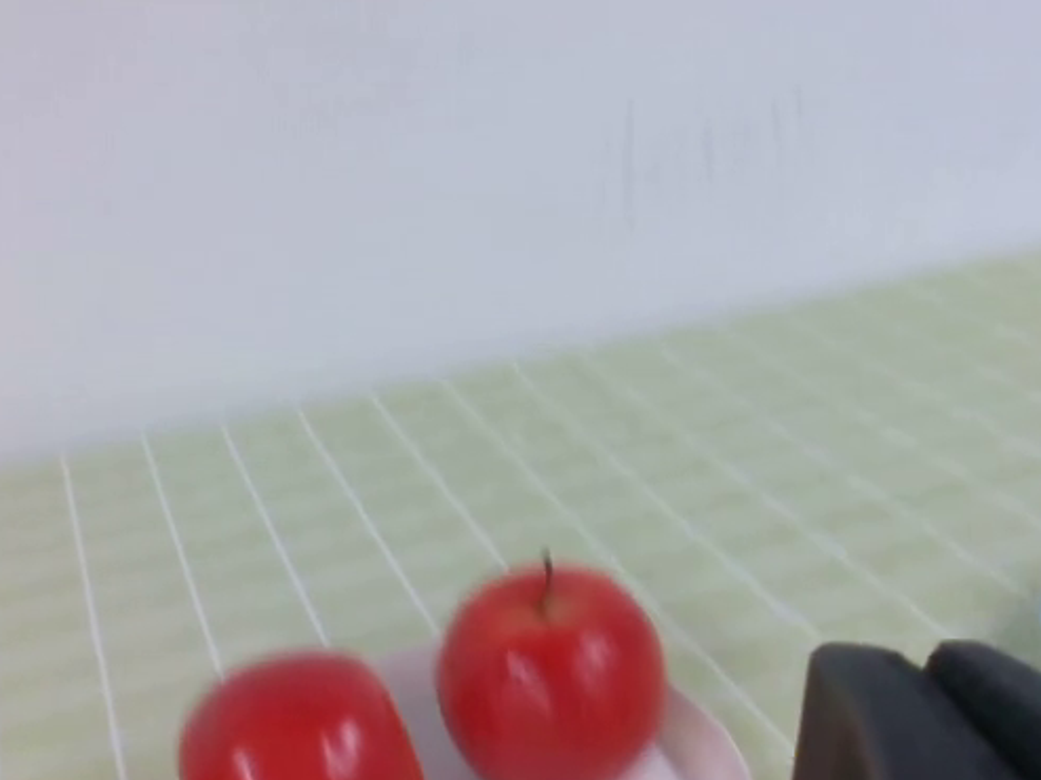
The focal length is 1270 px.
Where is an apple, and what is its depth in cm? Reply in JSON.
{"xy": [553, 673], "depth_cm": 41.3}
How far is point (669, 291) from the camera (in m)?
0.835
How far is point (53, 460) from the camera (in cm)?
74.8
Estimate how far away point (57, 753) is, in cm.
51.0
